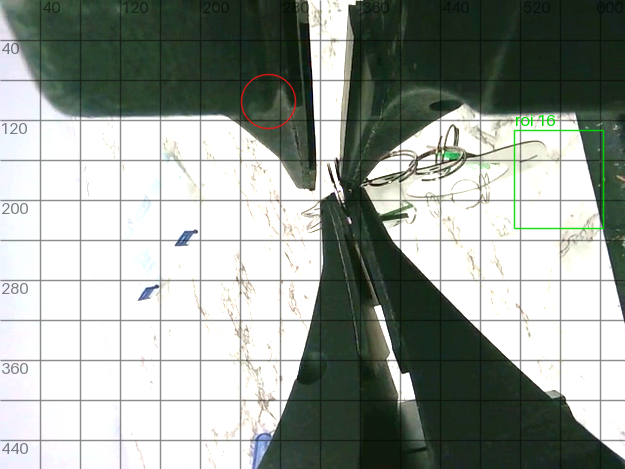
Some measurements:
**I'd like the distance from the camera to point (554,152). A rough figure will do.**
Approximately 310 mm

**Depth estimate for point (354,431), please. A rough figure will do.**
Approximately 67 mm

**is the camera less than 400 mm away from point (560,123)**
Yes

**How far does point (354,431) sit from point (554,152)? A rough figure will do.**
Approximately 325 mm

